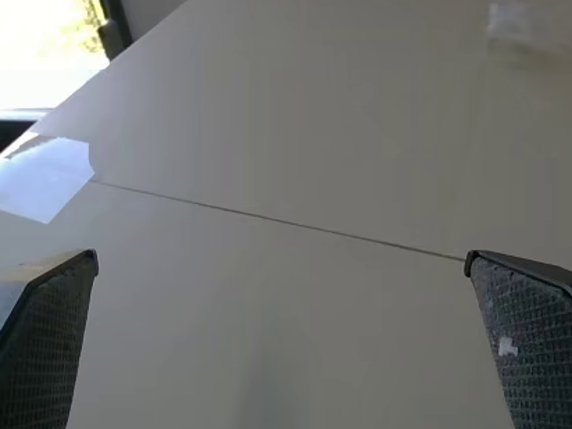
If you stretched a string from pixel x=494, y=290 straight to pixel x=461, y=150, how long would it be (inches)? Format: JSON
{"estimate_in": 7.0}
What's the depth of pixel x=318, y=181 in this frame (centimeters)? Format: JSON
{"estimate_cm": 26.0}
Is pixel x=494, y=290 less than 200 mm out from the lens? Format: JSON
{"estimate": true}
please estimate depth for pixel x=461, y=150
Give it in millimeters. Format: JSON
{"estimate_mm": 263}
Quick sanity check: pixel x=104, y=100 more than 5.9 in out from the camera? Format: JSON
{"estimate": true}
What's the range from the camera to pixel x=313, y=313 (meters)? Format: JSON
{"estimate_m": 0.200}
